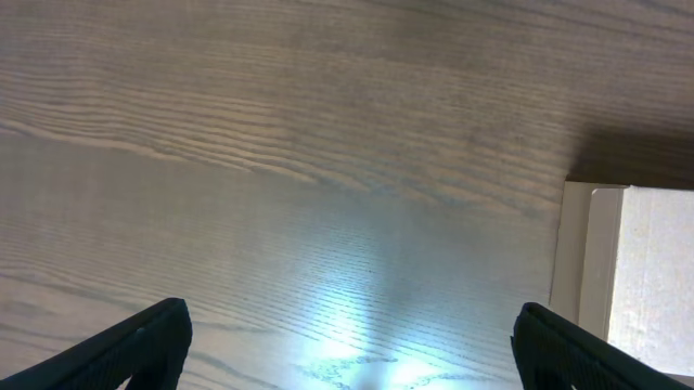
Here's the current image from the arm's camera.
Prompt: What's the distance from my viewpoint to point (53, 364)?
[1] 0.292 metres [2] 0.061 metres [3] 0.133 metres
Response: 2

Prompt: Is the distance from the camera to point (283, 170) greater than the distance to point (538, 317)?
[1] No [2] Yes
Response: 2

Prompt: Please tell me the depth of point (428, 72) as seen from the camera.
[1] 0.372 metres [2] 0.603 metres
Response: 1

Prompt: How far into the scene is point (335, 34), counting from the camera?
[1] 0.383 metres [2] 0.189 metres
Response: 1

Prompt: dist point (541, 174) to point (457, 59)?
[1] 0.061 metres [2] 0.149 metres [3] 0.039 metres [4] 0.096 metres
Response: 2

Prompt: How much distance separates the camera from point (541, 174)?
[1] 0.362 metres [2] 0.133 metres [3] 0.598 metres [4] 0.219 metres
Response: 1

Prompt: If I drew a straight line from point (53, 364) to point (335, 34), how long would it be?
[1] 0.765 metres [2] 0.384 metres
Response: 2

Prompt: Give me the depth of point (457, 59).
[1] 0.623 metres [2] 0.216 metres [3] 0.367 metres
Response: 3

